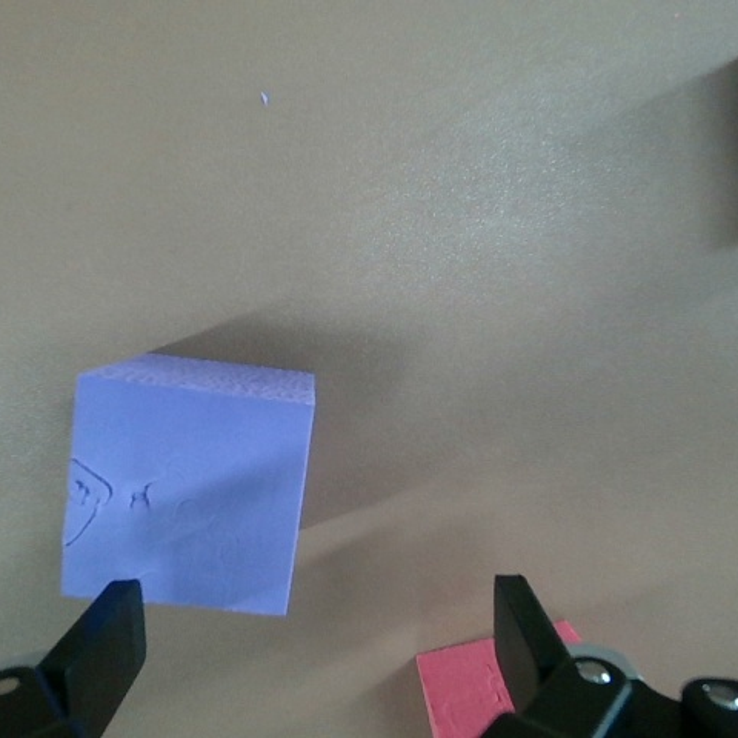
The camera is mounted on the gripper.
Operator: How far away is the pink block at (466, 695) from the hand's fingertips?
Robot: 7.8 cm.
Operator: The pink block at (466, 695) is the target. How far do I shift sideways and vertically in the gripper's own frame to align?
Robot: 4.8 cm right and 5.4 cm down.
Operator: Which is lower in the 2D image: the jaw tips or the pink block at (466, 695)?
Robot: The pink block at (466, 695).
